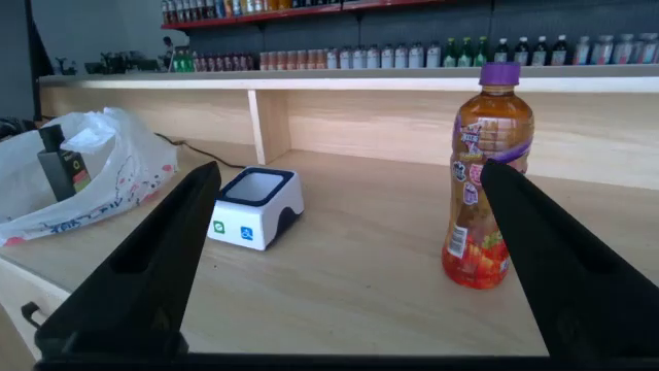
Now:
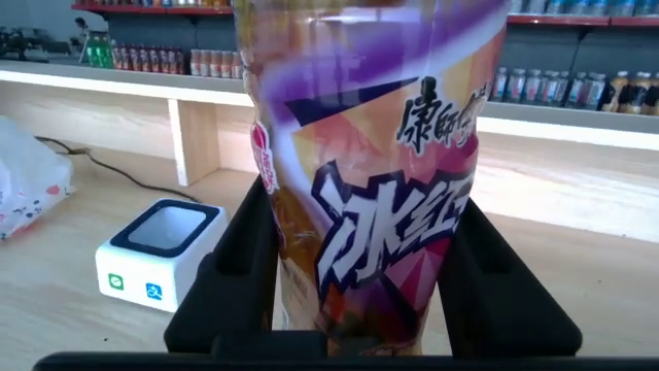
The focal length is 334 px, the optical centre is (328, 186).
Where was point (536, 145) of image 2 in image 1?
[596, 105]
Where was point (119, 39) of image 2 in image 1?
[199, 51]
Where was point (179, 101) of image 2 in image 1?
[257, 91]
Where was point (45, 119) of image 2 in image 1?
[152, 118]
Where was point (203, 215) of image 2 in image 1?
[281, 177]
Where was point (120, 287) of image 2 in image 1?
[222, 231]
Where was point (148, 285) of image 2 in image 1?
[243, 229]
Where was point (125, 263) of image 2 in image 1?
[225, 212]
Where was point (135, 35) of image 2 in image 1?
[212, 46]
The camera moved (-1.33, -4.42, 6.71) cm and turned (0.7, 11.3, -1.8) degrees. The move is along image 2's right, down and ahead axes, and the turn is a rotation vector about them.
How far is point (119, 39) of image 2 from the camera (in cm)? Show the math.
Match in image 1: (199, 51)
Lens distortion: small
Without the rotation = (199, 51) rotated by (-0.7, -11.3, 1.8) degrees = (122, 37)
Parallax in x = 122 - 119 = 3 px, too small to triangulate
Depth by eye ~ 229.9 cm
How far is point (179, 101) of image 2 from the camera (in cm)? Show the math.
Match in image 1: (257, 91)
Lens distortion: small
Without the rotation = (257, 91) rotated by (-0.7, -11.3, 1.8) degrees = (188, 86)
Parallax in y = 86 - 101 = -15 px
Pixels from centre = 86 - 186 = -100 px
Depth = (focal length * move down - pixels from centre * move ahead) / parallax = (334 * (-4.42) - (-100) * 6.71) / (-15) = (-1476.28 - (-671)) / (-15) = -805.28 / (-15) = 53.7 cm
